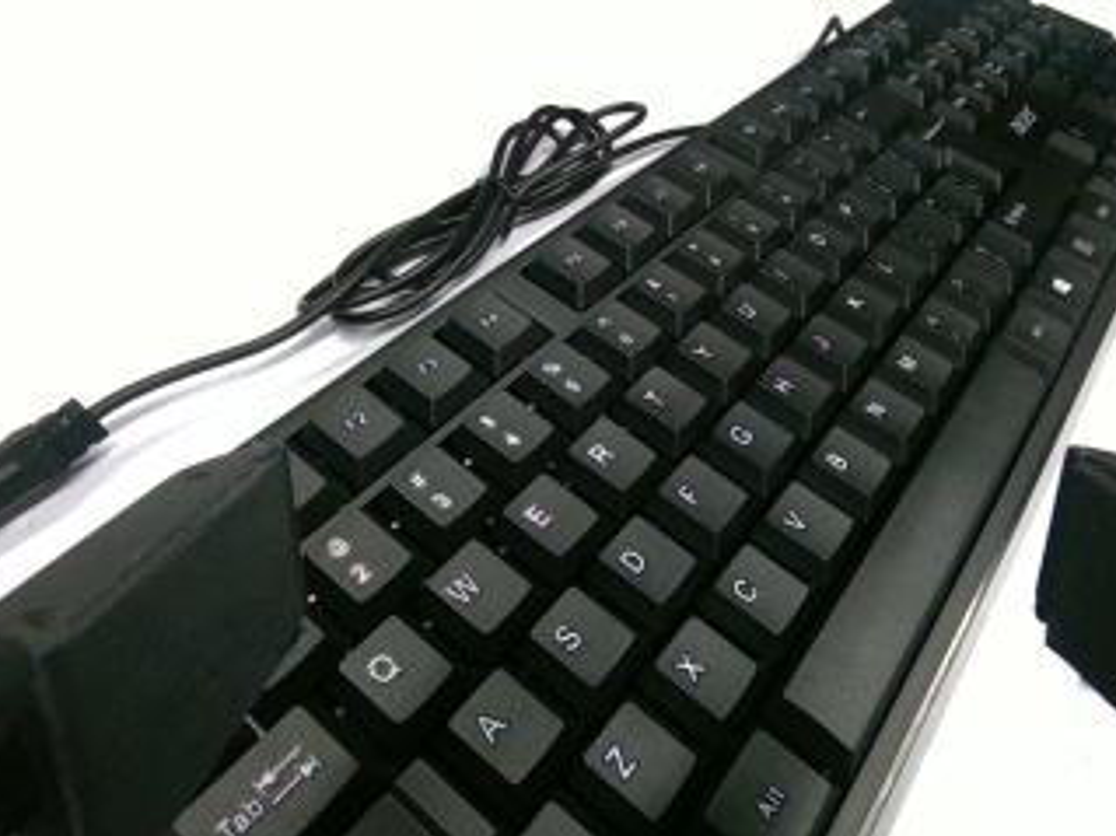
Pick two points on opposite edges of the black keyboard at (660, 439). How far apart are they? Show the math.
Real size: about 12.9 cm
Edges: (417, 326), (979, 587)
Apparent size = sqrt((979 - 417)^2 + (587 - 326)^2) = 620 px
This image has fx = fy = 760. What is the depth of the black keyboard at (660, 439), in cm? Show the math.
Distance from the camera = focal length * real size / apparent size = 760 * 12.9 / 620 = 15.8 cm
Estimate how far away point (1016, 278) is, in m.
0.210
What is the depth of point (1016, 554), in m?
0.172
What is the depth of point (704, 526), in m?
0.145
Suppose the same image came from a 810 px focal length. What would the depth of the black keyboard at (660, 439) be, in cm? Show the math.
Distance from the camera = focal length * real size / apparent size = 810 * 12.9 / 620 = 16.9 cm
